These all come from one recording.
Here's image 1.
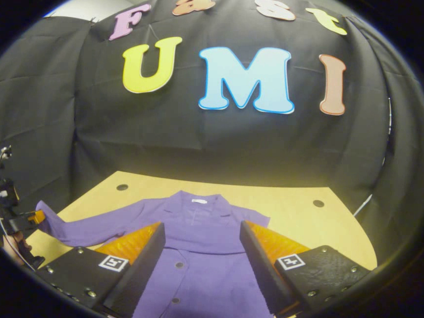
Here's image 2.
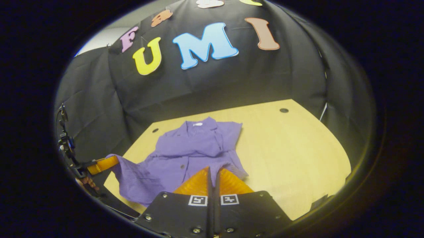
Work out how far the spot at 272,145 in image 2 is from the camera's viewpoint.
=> Approximately 31.2 centimeters
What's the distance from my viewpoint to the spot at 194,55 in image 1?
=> Approximately 49.3 centimeters
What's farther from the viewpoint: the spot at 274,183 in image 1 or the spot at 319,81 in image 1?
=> The spot at 274,183 in image 1
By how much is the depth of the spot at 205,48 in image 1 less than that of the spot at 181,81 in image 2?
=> 13.1 centimeters
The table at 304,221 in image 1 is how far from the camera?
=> Approximately 41.5 centimeters
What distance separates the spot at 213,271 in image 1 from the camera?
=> Approximately 25.4 centimeters
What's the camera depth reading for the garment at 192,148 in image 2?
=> Approximately 35.4 centimeters
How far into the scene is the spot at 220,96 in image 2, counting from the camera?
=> Approximately 63.2 centimeters
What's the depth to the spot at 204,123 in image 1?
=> Approximately 58.7 centimeters
